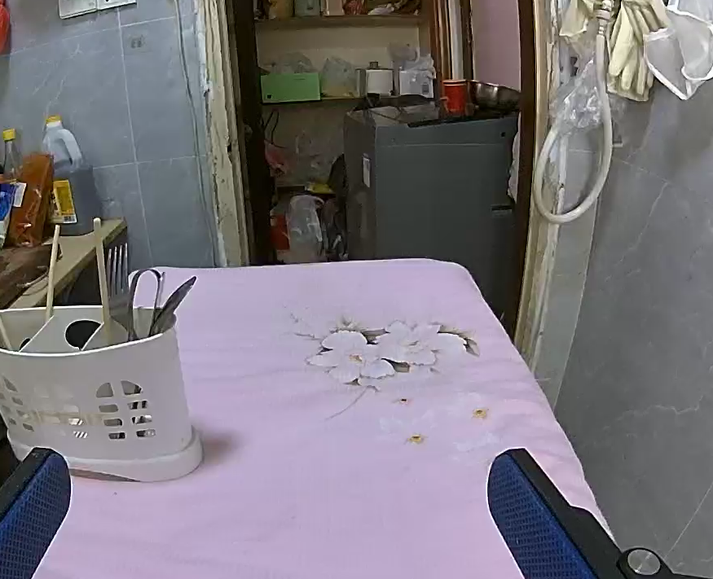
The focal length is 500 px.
Work out how far the table at column 312, row 493 is from the camera's viewpoint. Measure in cm. Answer: 35.3 cm
Which is closer to the camera if you compare pixel column 583, row 526 and pixel column 284, row 519? Answer: pixel column 583, row 526
What distance is the white slotted utensil caddy at column 88, row 392 from the camera at, in cm? Answer: 31.5 cm
Can you measure the white slotted utensil caddy at column 88, row 392 to the table at column 312, row 493, in cm? Answer: 18.2 cm
